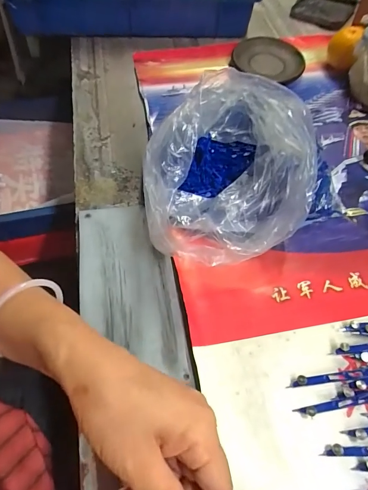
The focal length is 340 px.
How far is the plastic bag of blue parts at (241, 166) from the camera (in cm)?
35.0
